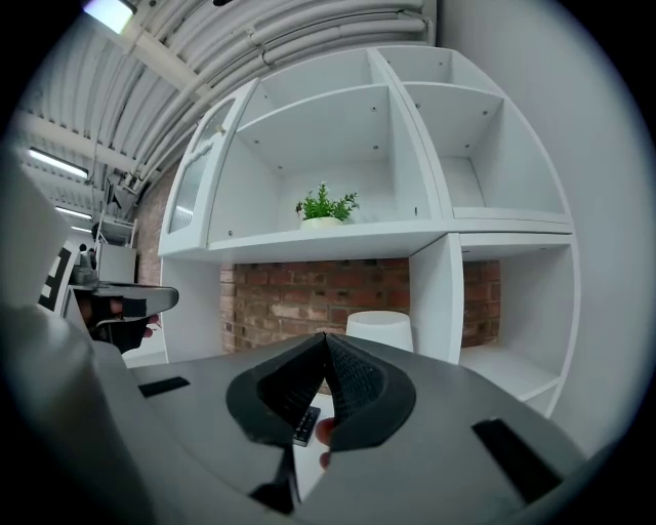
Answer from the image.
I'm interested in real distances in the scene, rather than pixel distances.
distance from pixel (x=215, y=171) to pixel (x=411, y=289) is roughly 52.9cm
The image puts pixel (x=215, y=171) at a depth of 27.4cm.
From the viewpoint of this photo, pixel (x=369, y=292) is 45.6cm away.
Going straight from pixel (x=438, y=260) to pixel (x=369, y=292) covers 28.8cm.
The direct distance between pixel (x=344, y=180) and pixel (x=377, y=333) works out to 43.2cm.
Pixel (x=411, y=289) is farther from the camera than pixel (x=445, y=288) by 17.7cm.
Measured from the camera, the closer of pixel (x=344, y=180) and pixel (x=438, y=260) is pixel (x=438, y=260).
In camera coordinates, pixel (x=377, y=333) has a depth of 21.4cm.
